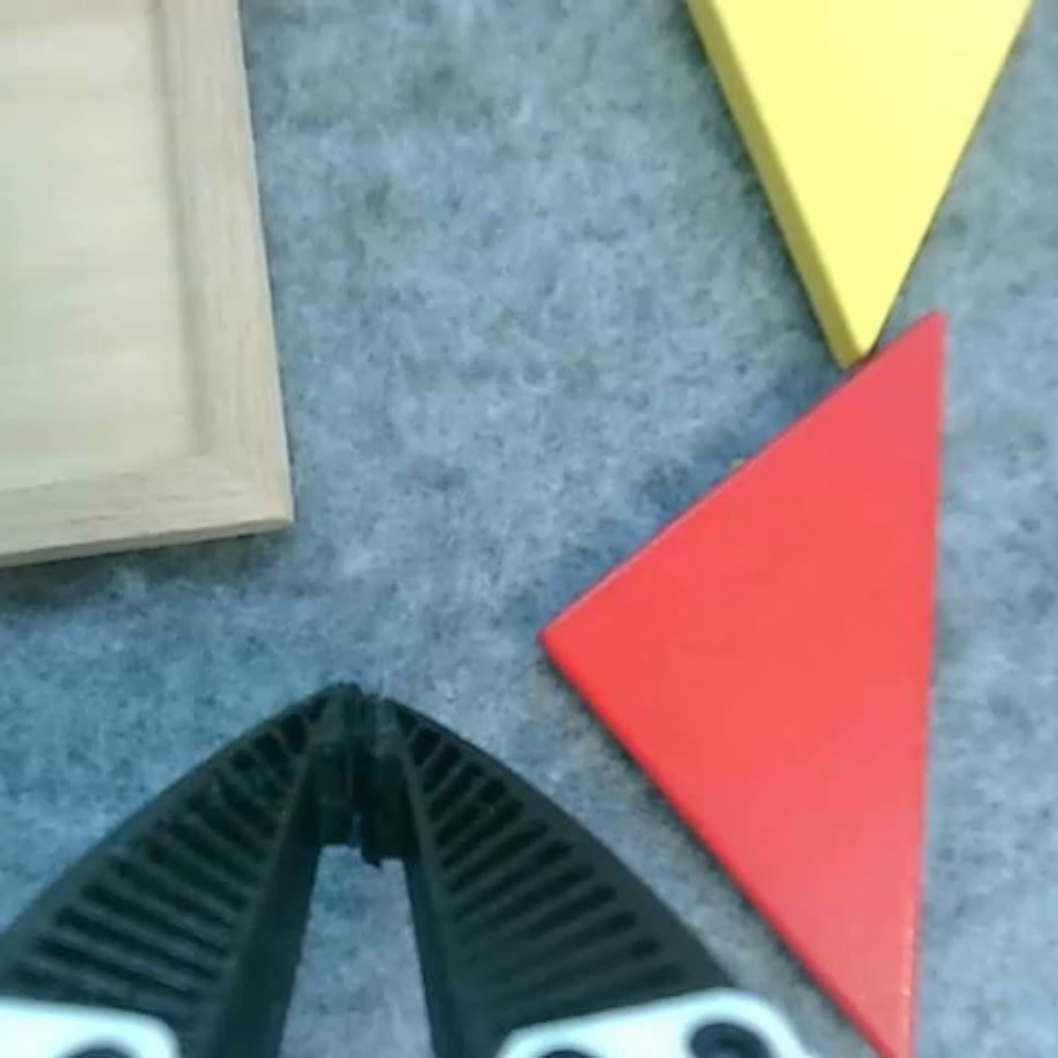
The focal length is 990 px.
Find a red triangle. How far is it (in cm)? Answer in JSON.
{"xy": [750, 655], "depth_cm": 12.1}
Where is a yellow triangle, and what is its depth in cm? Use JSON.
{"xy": [858, 98], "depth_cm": 13.4}
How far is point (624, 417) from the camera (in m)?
0.134
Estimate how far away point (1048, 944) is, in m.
0.122
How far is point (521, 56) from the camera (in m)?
0.142
